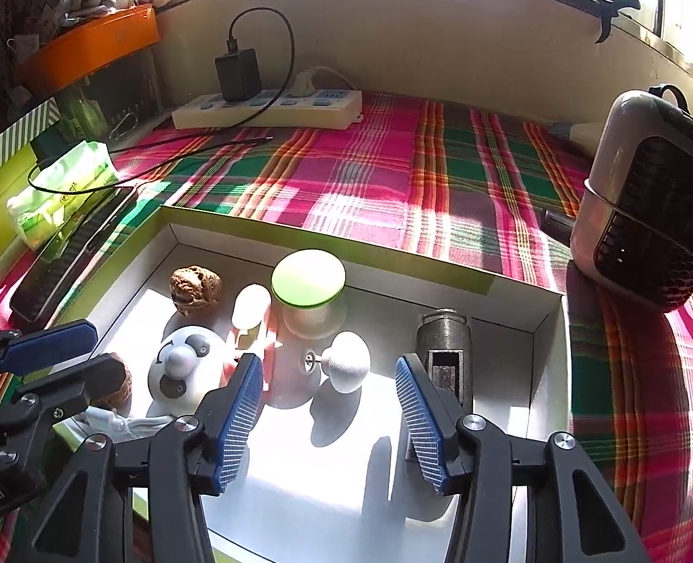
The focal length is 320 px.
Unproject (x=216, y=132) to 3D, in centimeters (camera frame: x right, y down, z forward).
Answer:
(-15.8, -18.5, 34.4)

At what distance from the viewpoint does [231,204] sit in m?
0.235

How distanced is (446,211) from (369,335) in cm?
11.9

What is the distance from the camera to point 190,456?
65mm

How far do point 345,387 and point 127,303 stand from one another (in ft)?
0.498

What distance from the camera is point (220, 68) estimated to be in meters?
0.312

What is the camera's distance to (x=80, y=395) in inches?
3.39

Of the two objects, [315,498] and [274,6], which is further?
[274,6]

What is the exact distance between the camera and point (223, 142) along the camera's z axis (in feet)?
1.070

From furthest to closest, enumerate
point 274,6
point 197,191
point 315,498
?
point 274,6 → point 197,191 → point 315,498

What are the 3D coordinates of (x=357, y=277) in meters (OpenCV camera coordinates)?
(0.006, -0.002, 0.170)

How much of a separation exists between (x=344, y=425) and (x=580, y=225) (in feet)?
0.611

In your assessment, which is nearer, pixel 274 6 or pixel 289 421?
pixel 289 421

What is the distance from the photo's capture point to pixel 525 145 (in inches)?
12.21

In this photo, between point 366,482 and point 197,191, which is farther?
point 197,191

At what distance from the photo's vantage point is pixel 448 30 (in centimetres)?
30.9

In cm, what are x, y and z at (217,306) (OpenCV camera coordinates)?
(-7.3, 1.4, 17.2)

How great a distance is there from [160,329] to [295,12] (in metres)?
0.446

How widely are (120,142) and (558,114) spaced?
0.655 meters

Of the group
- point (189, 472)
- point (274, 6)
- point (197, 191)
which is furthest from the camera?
point (274, 6)

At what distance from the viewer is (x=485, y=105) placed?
14.78 inches

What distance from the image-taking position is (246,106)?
0.333m

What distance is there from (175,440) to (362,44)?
1.551 feet
